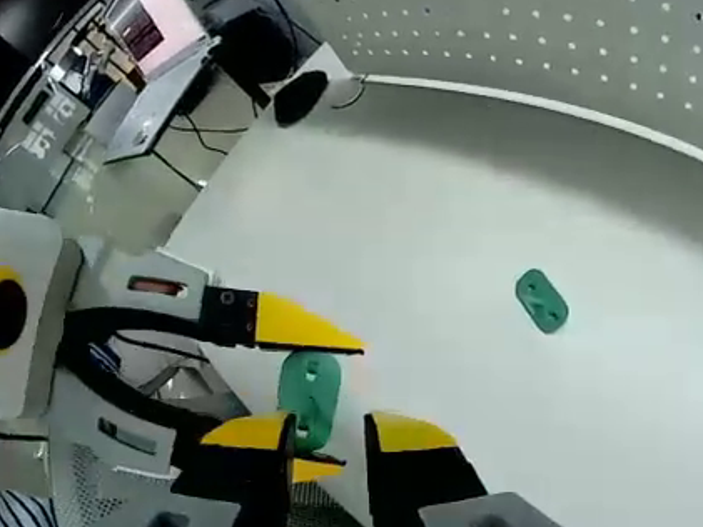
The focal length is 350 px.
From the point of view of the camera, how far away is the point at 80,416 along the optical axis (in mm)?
101

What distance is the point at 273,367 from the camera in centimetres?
29.7

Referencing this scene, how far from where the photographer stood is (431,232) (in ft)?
0.921

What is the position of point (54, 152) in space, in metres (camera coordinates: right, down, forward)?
(-4.257, -1.570, 3.561)

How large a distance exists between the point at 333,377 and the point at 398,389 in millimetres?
115

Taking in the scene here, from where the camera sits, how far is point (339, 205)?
0.344m

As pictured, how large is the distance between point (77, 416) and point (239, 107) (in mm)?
2761

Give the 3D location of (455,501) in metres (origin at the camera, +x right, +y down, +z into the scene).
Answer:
(0.023, 0.052, 0.062)

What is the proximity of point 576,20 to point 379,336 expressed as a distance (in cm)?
28.3

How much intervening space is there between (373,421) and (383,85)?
401mm

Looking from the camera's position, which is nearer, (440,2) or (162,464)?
(162,464)

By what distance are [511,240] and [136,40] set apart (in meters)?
0.848

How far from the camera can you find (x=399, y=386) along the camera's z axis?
238 millimetres

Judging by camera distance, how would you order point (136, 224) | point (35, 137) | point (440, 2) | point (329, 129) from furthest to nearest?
1. point (35, 137)
2. point (136, 224)
3. point (329, 129)
4. point (440, 2)

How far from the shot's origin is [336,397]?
0.459 feet

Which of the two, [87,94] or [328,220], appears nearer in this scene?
[328,220]

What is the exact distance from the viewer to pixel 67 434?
96mm

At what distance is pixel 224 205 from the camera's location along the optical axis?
0.451 metres

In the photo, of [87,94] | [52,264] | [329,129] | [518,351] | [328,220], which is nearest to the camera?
[52,264]

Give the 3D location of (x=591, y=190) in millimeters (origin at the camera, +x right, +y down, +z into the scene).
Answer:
(187, -53, 223)

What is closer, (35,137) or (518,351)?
(518,351)

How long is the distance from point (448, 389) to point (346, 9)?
0.369 meters

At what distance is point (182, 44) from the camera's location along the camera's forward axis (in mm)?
534
